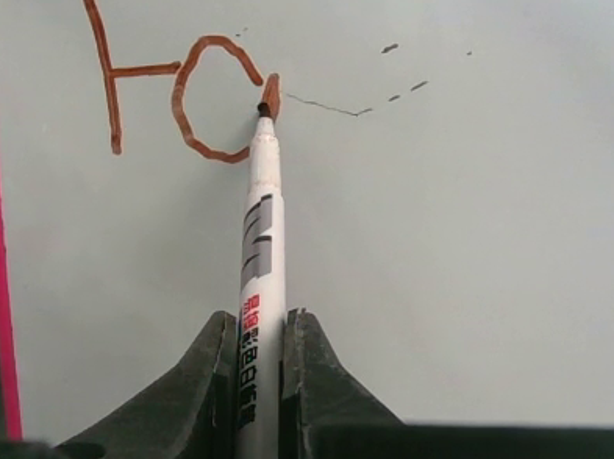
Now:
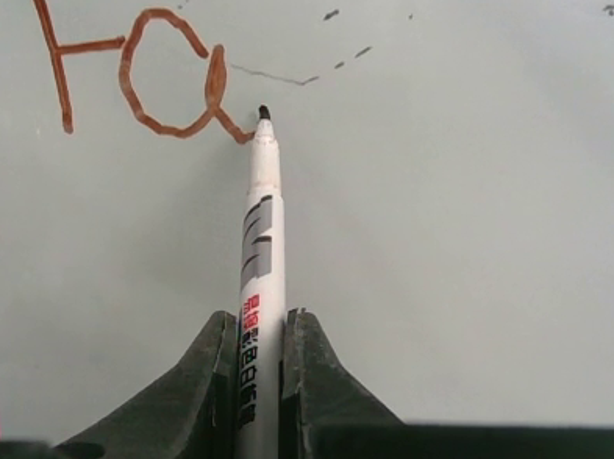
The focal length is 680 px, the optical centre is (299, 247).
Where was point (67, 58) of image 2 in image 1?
[121, 81]
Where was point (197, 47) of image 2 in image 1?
[252, 75]
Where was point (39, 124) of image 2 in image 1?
[88, 143]
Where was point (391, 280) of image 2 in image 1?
[429, 309]
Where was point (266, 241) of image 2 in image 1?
moved
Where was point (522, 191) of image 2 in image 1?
[568, 228]
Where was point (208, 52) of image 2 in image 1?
[263, 80]
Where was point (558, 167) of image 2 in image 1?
[606, 206]
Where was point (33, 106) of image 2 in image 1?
[83, 127]
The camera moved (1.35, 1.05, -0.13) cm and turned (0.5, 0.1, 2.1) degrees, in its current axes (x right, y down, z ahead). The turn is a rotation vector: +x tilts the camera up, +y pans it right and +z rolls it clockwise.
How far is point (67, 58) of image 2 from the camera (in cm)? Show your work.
In image 1: (121, 81)
Lens distortion: small
Without the rotation = (121, 81) rotated by (-0.5, -0.1, -2.1) degrees = (114, 94)
Shift in x = 114 - 67 = 47 px
Pixels from centre = 114 - 299 = -185 px
Depth = (focal length * move right - pixels from centre * move ahead) / shift = (680 * 1.35 - (-185) * (-0.13)) / 47 = (918 - 24.05) / 47 = 893.95 / 47 = 19.0 cm
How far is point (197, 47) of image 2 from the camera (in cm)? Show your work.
In image 1: (252, 75)
Lens distortion: small
Without the rotation = (252, 75) rotated by (-0.5, -0.1, -2.1) degrees = (245, 83)
Shift in x = 245 - 197 = 48 px
Pixels from centre = 245 - 299 = -54 px
Depth = (focal length * move right - pixels from centre * move ahead) / shift = (680 * 1.35 - (-54) * (-0.13)) / 48 = (918 - 7.02) / 48 = 910.98 / 48 = 19.0 cm
